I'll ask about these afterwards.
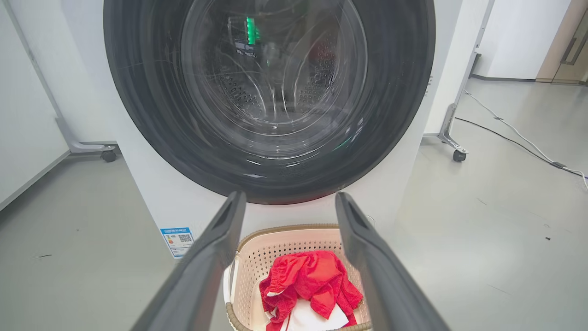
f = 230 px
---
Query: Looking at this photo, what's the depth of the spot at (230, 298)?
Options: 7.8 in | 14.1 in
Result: 14.1 in
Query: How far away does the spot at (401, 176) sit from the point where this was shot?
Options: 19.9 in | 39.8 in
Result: 19.9 in
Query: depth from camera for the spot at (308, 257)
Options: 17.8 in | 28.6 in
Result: 17.8 in
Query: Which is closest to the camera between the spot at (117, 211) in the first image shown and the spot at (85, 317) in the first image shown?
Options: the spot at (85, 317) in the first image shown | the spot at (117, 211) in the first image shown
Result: the spot at (85, 317) in the first image shown
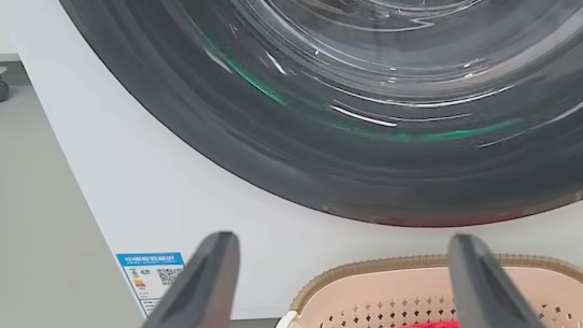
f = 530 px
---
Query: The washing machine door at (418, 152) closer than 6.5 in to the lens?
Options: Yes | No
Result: No
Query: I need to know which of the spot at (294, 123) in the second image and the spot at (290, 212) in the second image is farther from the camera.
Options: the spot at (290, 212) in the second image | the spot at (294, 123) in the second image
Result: the spot at (290, 212) in the second image
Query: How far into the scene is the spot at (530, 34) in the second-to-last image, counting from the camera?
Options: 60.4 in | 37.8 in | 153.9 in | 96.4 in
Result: 96.4 in
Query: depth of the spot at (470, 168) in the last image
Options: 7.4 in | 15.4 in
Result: 15.4 in
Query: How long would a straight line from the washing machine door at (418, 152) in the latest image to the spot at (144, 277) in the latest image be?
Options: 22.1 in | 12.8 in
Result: 12.8 in
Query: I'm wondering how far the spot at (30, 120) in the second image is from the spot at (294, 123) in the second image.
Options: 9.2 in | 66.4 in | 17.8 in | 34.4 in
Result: 34.4 in
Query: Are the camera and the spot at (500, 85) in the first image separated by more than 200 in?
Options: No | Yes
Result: No
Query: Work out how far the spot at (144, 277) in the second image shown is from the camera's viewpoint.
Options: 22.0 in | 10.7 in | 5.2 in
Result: 22.0 in
